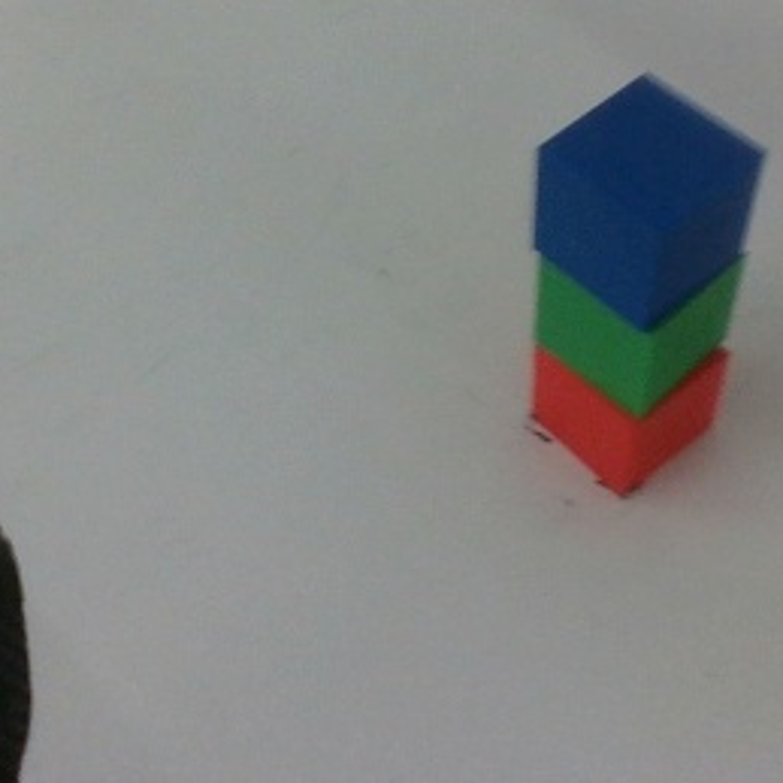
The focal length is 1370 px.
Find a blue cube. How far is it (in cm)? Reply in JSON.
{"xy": [645, 188], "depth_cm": 40.3}
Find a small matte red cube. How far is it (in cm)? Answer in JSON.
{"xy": [624, 445], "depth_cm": 48.8}
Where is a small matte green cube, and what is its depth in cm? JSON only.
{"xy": [630, 358], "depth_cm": 44.9}
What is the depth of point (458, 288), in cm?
57.9
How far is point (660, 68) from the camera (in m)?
0.650
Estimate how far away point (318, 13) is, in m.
0.686
